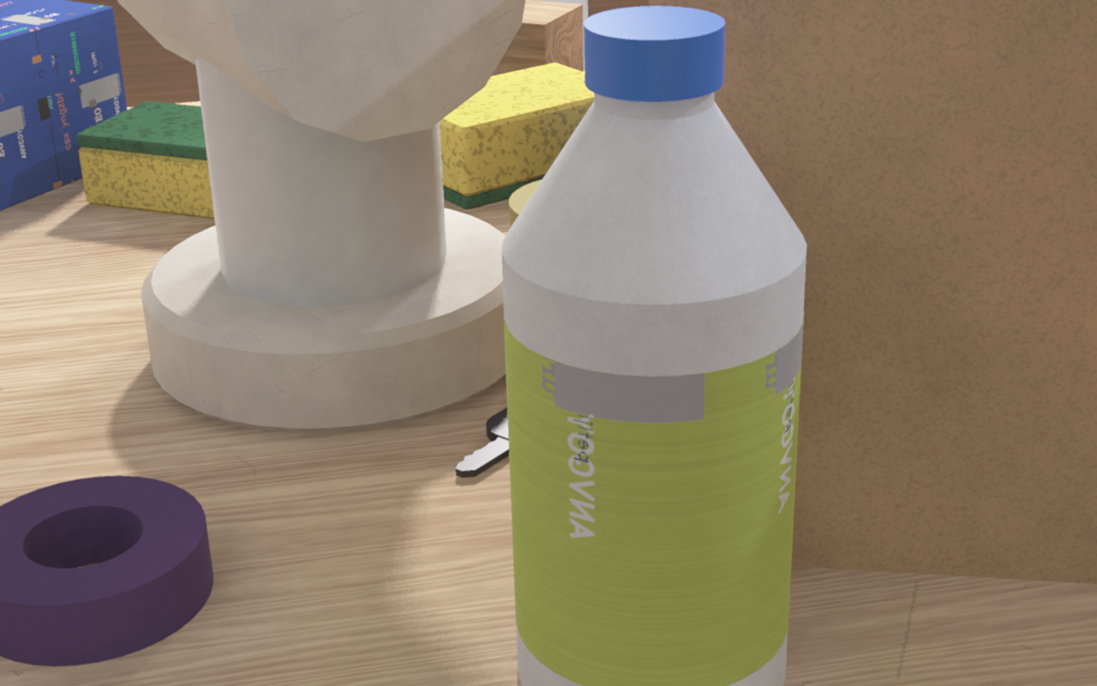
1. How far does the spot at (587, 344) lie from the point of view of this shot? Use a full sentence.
The spot at (587, 344) has a depth from the camera of 331 millimetres.
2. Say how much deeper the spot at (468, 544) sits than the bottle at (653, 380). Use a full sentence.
The front-to-back separation from the bottle at (653, 380) back to the spot at (468, 544) is 125 millimetres.
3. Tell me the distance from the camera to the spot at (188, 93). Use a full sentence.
The spot at (188, 93) appears at a camera distance of 3440 millimetres.
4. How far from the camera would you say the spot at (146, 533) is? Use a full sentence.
The distance from the camera to the spot at (146, 533) comes out to 428 millimetres.
